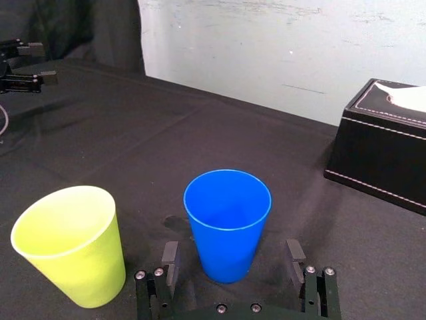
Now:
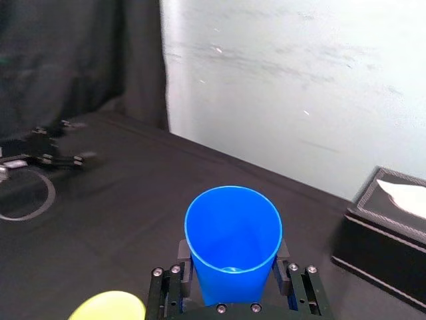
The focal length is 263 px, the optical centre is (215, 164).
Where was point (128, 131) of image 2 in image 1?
[99, 74]
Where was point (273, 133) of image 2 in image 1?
[256, 78]
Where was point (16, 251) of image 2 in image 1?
out of view
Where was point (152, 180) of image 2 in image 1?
[127, 115]
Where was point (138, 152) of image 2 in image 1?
[111, 91]
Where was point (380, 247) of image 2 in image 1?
[379, 146]
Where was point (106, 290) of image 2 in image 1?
hidden
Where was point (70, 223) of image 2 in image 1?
[33, 155]
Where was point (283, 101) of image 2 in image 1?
[266, 41]
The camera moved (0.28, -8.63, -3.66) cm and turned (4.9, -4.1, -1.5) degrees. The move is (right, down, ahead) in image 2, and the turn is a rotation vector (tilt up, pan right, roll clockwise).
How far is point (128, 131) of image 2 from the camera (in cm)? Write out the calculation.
Same point in image 1: (99, 74)
Lens distortion: small
Corrected for the turn = (99, 74) rotated by (-4.9, 4.1, 1.5) degrees = (125, 98)
Disparity in y = 98 - 131 = -33 px
Pixels from centre = 98 - 164 = -66 px
Depth = (focal length * move down - pixels from centre * move ahead) / disparity = (263 * (-8.63) - (-66) * (-3.66)) / (-33) = (-2269.69 - 241.56) / (-33) = -2511.25 / (-33) = 76.1 cm
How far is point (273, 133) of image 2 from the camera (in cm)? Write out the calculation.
Same point in image 1: (256, 78)
Lens distortion: small
Corrected for the turn = (256, 78) rotated by (-4.9, 4.1, 1.5) degrees = (276, 103)
Disparity in y = 103 - 133 = -30 px
Pixels from centre = 103 - 164 = -61 px
Depth = (focal length * move down - pixels from centre * move ahead) / disparity = (263 * (-8.63) - (-61) * (-3.66)) / (-30) = (-2269.69 - 223.26) / (-30) = -2492.95 / (-30) = 83.1 cm
